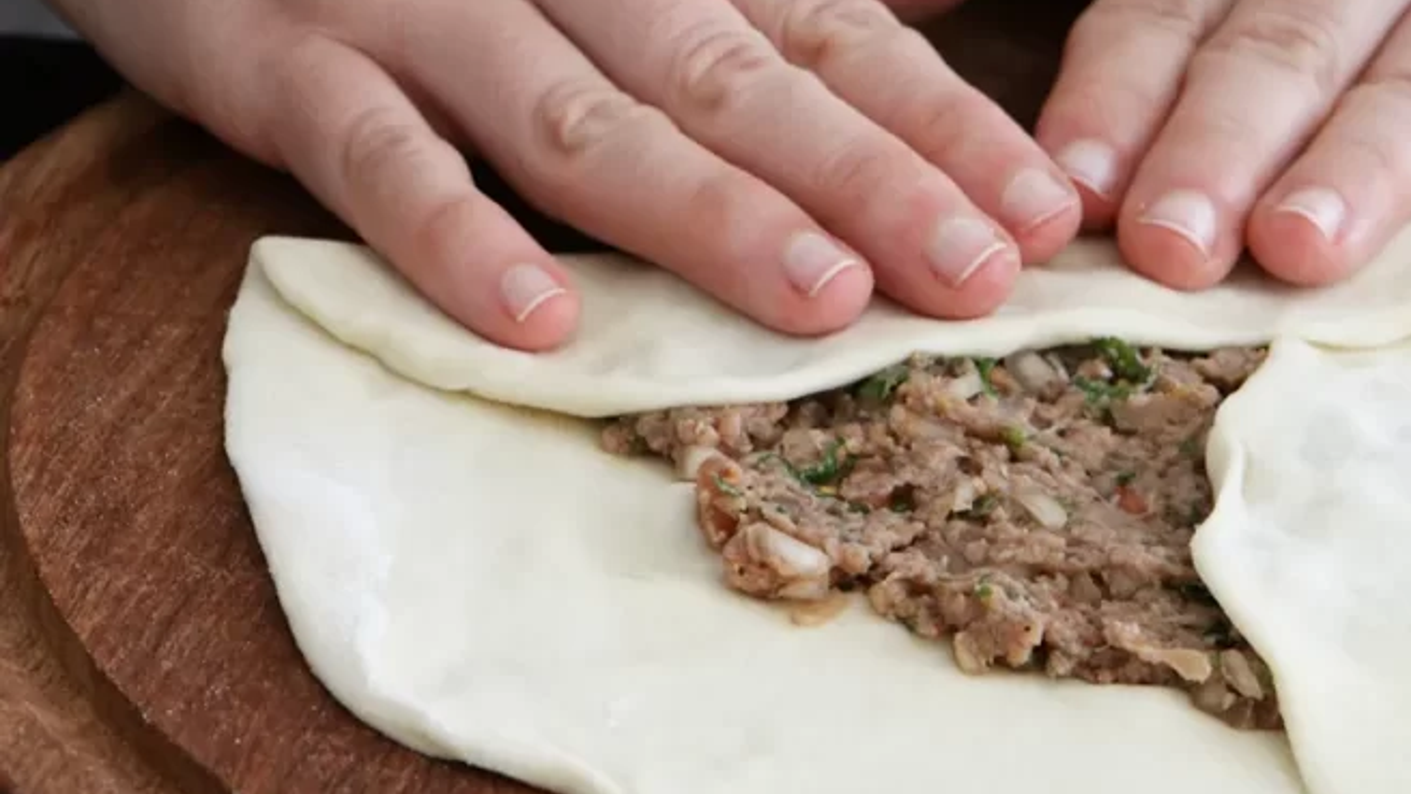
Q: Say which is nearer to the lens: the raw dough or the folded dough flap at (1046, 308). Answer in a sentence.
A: The raw dough is the nearer one.
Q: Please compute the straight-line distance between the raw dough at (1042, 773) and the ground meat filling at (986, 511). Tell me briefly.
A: 5.4 centimetres or so.
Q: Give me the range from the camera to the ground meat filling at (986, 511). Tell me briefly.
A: Looks like 56.2 centimetres.
